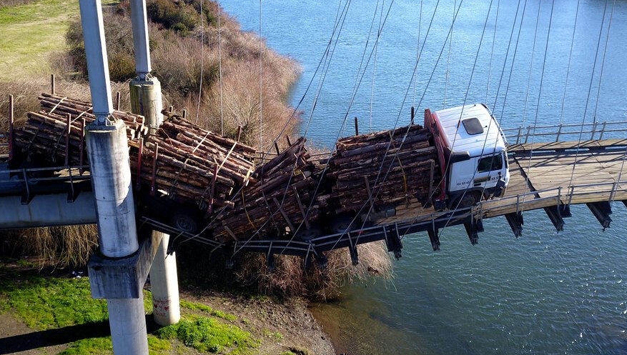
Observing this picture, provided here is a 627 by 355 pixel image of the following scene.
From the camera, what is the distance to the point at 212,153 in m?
17.2

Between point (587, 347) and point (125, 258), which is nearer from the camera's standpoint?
point (125, 258)

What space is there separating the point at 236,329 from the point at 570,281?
16520 millimetres

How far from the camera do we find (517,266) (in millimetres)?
28367

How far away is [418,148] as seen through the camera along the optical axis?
17.6 m

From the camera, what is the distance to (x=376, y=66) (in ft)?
170

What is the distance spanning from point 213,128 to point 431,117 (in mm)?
17548

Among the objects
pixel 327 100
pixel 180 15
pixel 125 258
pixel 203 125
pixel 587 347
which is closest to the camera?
pixel 125 258

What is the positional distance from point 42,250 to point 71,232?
185 cm

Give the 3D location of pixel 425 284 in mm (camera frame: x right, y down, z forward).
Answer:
(5622, 5405, 27673)

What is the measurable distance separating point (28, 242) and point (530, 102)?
117ft

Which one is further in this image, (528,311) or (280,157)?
(528,311)

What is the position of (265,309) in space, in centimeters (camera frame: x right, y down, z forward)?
(-223, 617, 2565)

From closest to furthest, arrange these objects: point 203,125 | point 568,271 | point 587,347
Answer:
point 587,347 → point 568,271 → point 203,125

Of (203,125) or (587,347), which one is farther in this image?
(203,125)

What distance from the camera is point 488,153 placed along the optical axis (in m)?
17.4

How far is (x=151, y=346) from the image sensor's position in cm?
2112

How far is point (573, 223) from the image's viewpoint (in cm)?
3155

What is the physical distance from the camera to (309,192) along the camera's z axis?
17377mm

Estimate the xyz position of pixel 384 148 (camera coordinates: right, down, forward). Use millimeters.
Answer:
(2253, -911, 17472)

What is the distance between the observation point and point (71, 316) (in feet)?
72.3

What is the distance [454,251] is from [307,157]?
14725 millimetres

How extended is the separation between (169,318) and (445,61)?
128 ft
